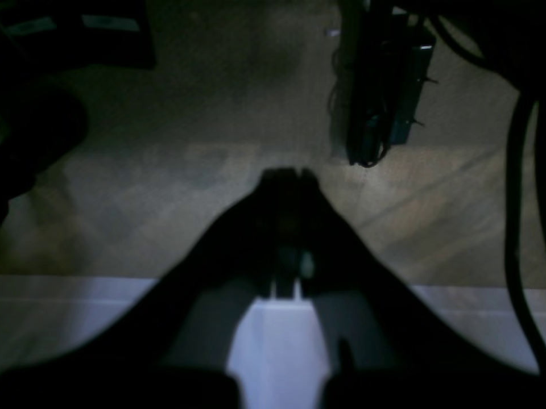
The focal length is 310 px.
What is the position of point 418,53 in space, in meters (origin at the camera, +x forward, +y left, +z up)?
(0.528, -0.253, 0.261)

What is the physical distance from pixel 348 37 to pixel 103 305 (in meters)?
1.111

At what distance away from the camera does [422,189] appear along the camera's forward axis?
2.652 feet

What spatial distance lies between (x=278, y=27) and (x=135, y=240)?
0.772 m

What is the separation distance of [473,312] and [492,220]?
1.405 ft

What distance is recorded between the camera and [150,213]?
3.001 ft

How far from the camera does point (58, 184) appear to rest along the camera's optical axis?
0.850 metres

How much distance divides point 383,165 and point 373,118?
0.543ft

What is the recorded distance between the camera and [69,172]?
2.686 ft

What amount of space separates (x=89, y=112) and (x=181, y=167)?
0.227 meters

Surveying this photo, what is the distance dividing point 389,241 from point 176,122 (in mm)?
704

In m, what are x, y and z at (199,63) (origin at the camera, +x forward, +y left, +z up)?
(0.605, 0.141, 0.274)

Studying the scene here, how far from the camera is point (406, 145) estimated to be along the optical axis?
715mm

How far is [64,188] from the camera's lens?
859 millimetres

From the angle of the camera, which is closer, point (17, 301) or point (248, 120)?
point (248, 120)

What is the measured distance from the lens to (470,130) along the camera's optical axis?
0.681 m

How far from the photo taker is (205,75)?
0.622 metres

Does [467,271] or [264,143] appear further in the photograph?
[467,271]

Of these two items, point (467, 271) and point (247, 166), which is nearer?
point (247, 166)

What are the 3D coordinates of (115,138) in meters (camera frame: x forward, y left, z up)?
(0.735, 0.368, 0.155)

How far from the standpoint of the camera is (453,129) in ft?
2.233
